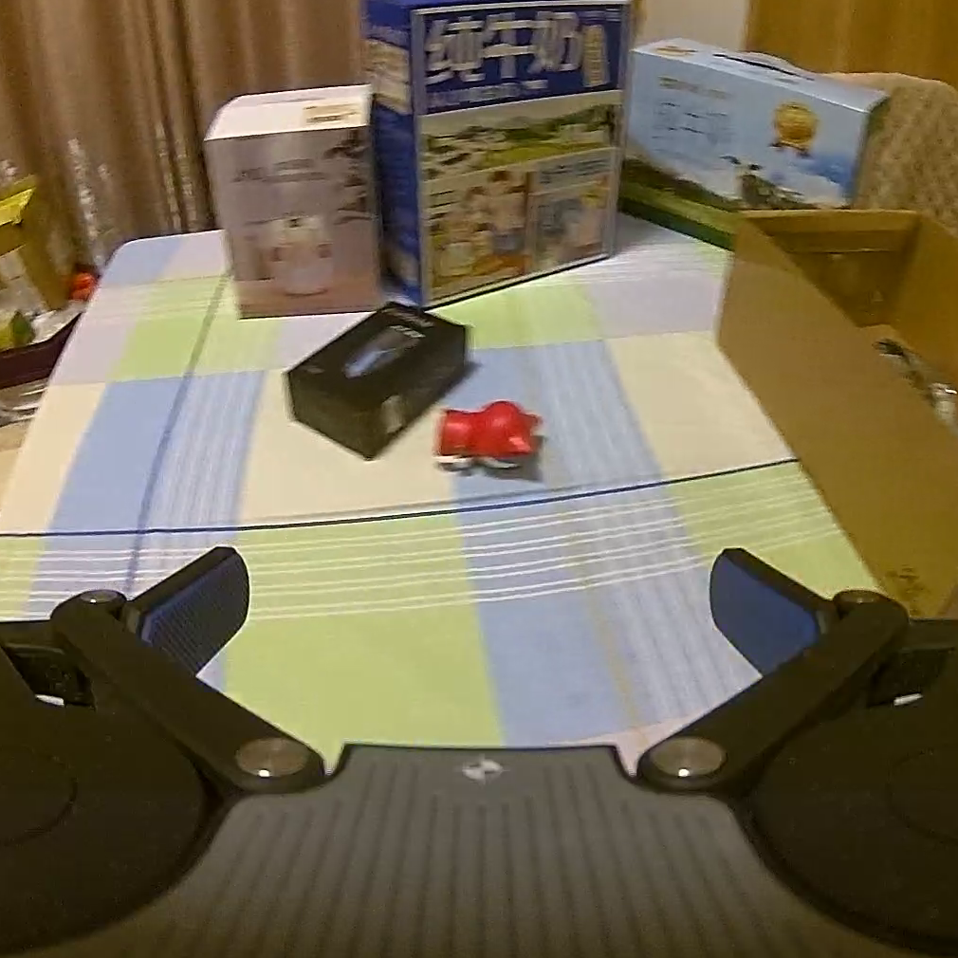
[request] Tell me if the red toy at (497, 434) would slide into a 20 mm opening without touching the sides.
A) Yes
B) No
[reply] B) No
[request] From this photo, how wide is the small black box?
A) 151 mm
B) 89 mm
C) 52 mm
[reply] B) 89 mm
[request] Checking: how far is the red toy at (497, 434) from the small black box at (402, 358)?
A) 58 mm
B) 19 mm
C) 102 mm
D) 33 mm
[reply] C) 102 mm
